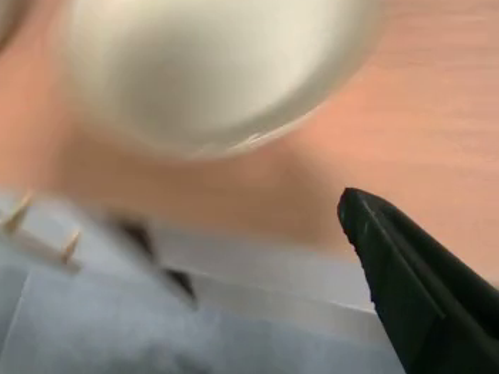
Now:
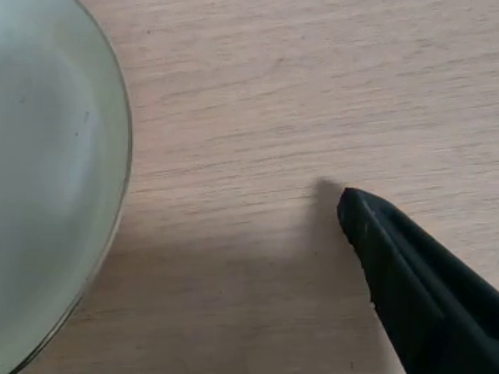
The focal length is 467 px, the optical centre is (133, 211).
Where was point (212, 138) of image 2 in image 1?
[417, 50]
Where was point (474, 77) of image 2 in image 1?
out of view
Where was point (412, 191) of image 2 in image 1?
out of view
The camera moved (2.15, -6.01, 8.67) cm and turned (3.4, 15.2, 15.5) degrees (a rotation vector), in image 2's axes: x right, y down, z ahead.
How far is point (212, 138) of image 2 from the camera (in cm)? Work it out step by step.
In image 1: (417, 50)
Lens distortion: small
With the camera's turn undone = (417, 50) rotated by (-3.4, -15.2, -15.5) degrees = (224, 49)
Shift in y = 49 - 138 = -89 px
Pixels from centre = 49 - 211 = -162 px
Depth = (focal length * move down - pixels from centre * move ahead) / shift = (467 * (-6.01) - (-162) * 8.67) / (-89) = (-2806.67 - (-1404.54)) / (-89) = -1402.13 / (-89) = 15.8 cm
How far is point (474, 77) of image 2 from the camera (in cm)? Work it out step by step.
In image 1: out of view, so can't triangulate
Depth by eye: about 14.7 cm
